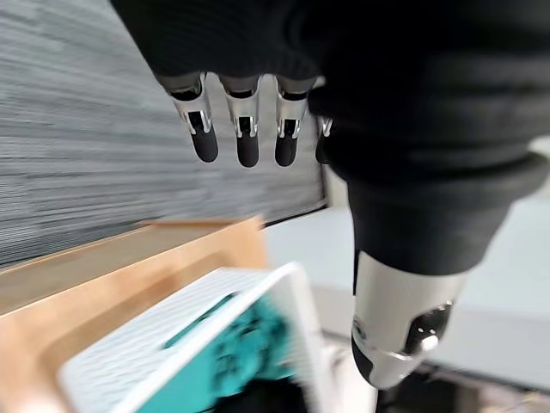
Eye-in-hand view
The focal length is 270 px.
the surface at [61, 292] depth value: 26.4 centimeters
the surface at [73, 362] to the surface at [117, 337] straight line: 4.0 centimeters
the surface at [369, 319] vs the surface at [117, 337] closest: the surface at [369, 319]
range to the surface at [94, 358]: 25.2 centimeters
